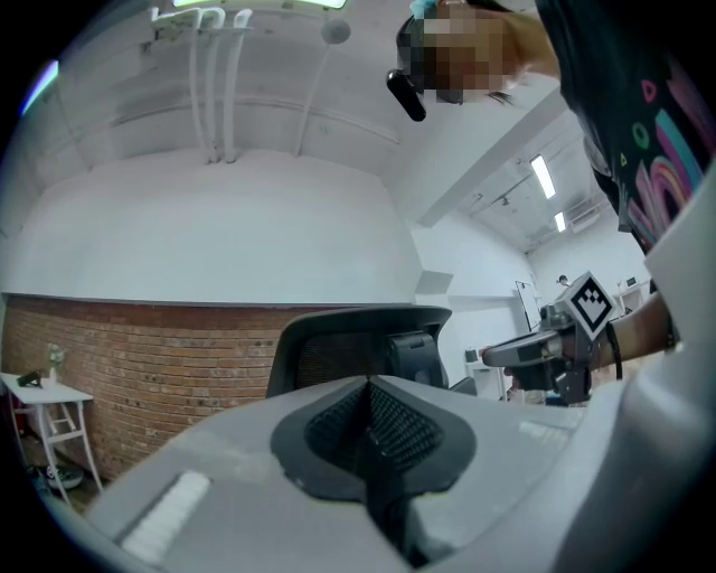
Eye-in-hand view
Q1. What's the distance from my viewpoint to the point at column 267, row 147, in cm? No need to be exact. Answer in JSON.
A1. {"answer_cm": 129}

Q2. What's farther from the viewpoint: the point at column 308, row 241 or the point at column 335, row 196? Answer in JSON.
A2. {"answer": "point at column 335, row 196"}

Q3. depth from camera for the point at column 285, row 216
Use cm. No need to be exact. Answer in JSON.
A3. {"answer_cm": 117}

Q4. I'd like to know how much farther the point at column 321, row 236 is than the point at column 276, row 284 from where the camera is. Use cm. No need to be exact. Answer in JSON.
A4. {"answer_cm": 23}

Q5. Work out how far the point at column 332, row 226 is from the camera's viewpoint. Use cm. No need to be exact. Answer in JSON.
A5. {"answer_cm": 132}

